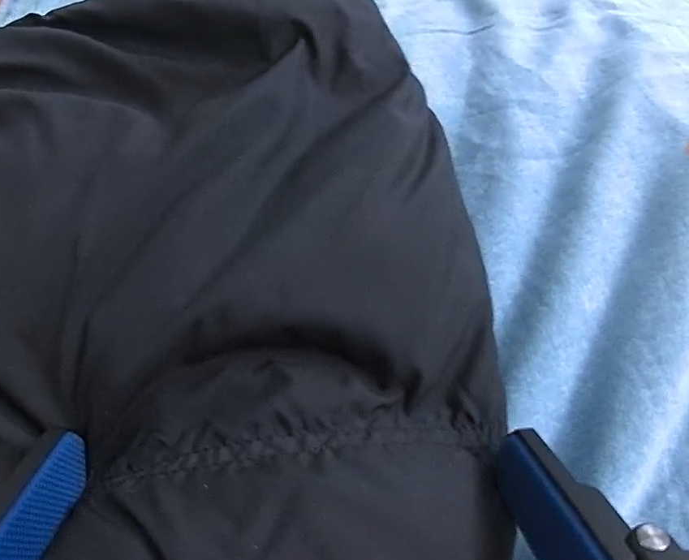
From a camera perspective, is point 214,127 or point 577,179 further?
point 577,179

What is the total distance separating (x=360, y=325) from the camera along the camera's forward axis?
4.41 inches

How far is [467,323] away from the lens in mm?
122

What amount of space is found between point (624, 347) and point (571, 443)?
36 mm

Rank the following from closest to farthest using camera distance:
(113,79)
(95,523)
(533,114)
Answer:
(95,523) < (113,79) < (533,114)

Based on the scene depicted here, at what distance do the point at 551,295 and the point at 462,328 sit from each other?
54mm

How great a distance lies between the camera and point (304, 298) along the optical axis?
0.367 ft

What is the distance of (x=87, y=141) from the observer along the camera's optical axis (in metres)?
0.123

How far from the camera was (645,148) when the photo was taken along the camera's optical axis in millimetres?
182

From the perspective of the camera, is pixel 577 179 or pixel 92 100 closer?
pixel 92 100

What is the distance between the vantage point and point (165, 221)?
117mm

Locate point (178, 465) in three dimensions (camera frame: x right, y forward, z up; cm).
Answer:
(-3.4, 9.5, -3.9)

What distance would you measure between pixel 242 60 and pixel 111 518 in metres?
0.130

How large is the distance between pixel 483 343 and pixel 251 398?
2.32 inches

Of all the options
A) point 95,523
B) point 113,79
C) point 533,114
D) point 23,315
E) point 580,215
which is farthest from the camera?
point 533,114

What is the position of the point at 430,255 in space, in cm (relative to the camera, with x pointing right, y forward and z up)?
(2.1, 12.3, 0.6)

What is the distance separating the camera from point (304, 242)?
116 mm

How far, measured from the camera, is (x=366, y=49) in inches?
5.61

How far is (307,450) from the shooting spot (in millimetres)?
97

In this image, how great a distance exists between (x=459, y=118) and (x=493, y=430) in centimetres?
14.8

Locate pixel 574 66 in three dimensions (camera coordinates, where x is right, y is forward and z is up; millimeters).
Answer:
(121, 221, 109)

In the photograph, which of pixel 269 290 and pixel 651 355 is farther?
pixel 651 355

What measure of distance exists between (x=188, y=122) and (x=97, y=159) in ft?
0.091
